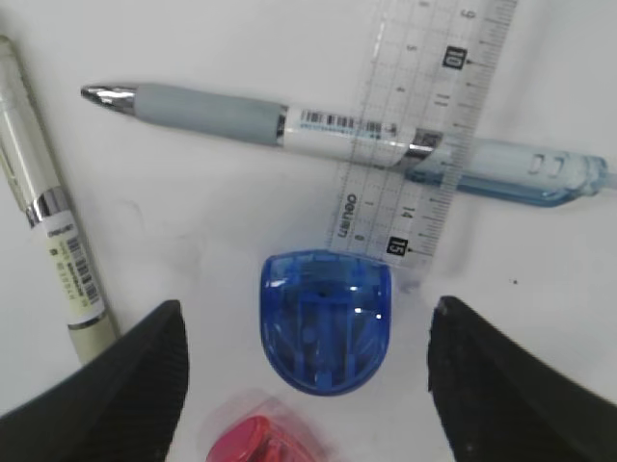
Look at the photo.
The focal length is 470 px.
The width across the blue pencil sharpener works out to 36 millimeters.
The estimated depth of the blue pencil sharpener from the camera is 132 millimeters.
